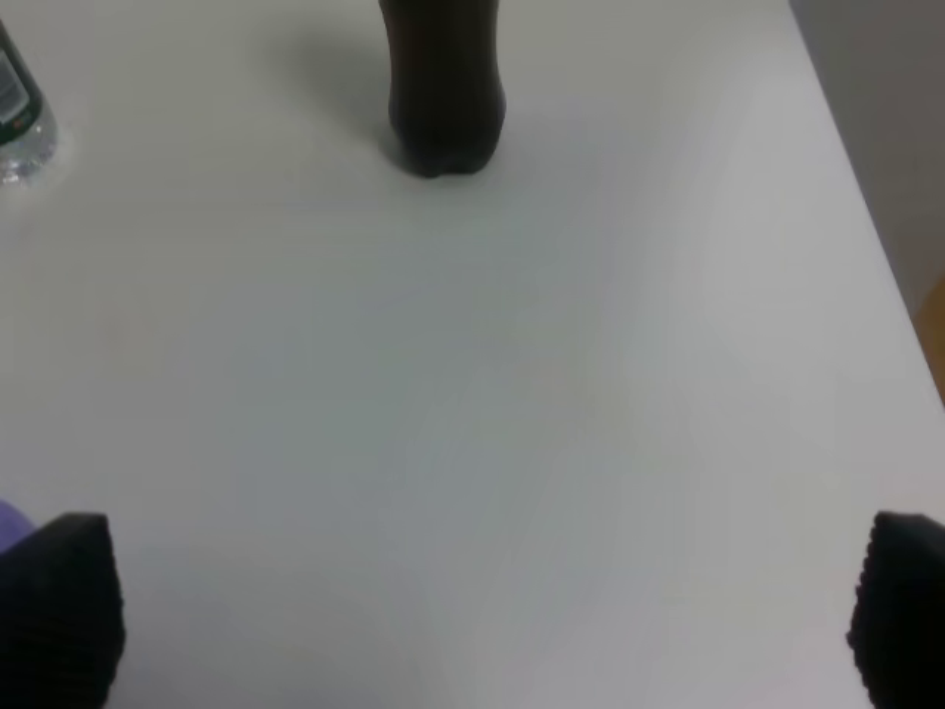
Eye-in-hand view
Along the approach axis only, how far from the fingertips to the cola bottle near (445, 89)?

36.6 cm.

